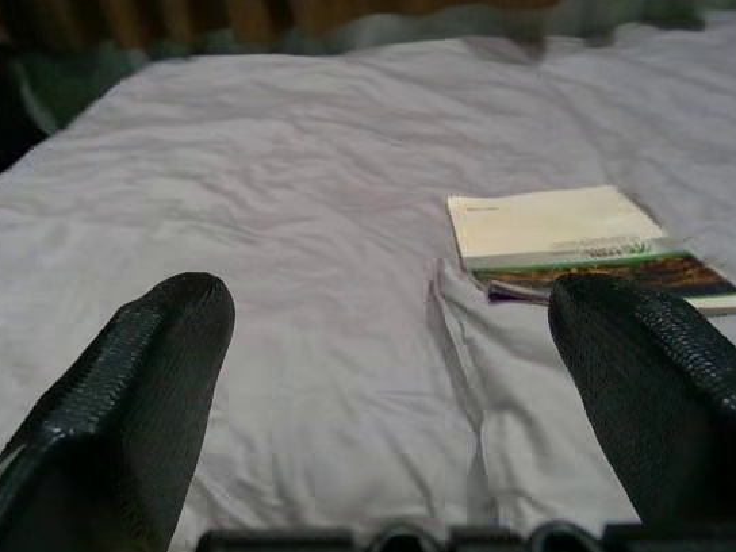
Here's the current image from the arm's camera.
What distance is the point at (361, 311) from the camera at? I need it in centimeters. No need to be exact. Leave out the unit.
49

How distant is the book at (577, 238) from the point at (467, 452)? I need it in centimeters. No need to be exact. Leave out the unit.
26

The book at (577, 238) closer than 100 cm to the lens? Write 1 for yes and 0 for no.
1

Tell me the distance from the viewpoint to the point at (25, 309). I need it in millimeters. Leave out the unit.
544

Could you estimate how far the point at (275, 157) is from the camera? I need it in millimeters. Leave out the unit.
775

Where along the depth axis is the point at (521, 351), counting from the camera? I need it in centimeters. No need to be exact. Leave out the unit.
38

